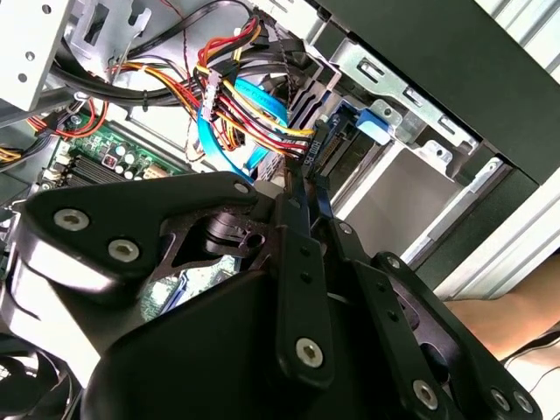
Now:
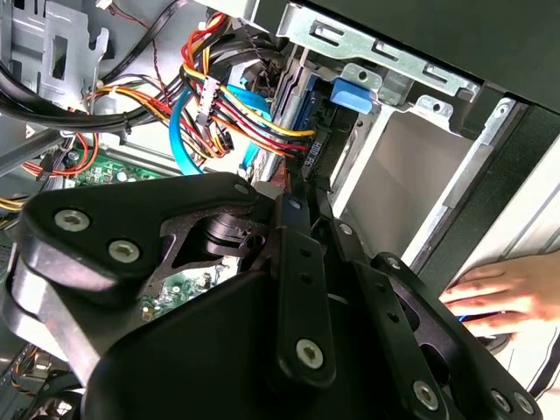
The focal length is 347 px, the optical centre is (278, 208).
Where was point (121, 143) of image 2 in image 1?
[126, 119]
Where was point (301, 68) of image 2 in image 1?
[328, 92]
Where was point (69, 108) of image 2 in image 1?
[90, 73]
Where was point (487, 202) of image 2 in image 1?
[464, 241]
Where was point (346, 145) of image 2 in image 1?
[356, 168]
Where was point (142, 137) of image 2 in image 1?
[148, 117]
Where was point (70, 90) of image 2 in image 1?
[98, 57]
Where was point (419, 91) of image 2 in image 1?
[429, 136]
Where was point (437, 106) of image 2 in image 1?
[440, 151]
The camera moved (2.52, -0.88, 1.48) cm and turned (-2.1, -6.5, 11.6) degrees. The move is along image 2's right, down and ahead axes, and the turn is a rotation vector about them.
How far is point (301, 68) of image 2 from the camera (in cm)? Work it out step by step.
Match in image 1: (328, 92)
Lens distortion: small
Corrected for the turn = (328, 92) rotated by (2.1, 6.5, -11.6) degrees = (343, 63)
Disparity in x = 343 - 301 = 42 px
Pixels from centre = 343 - 278 = 65 px
Depth = (focal length * move right - pixels from centre * move ahead) / disparity = (347 * 2.52 - 65 * 1.48) / 42 = (874.44 - 96.2) / 42 = 778.24 / 42 = 18.5 cm
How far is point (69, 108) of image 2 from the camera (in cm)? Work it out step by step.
Match in image 1: (90, 73)
Lens distortion: small
Corrected for the turn = (90, 73) rotated by (2.1, 6.5, -11.6) degrees = (113, 102)
Disparity in x = 113 - 69 = 44 px
Pixels from centre = 113 - 278 = -165 px
Depth = (focal length * move right - pixels from centre * move ahead) / disparity = (347 * 2.52 - (-165) * 1.48) / 44 = (874.44 - (-244.2)) / 44 = 1118.64 / 44 = 25.4 cm
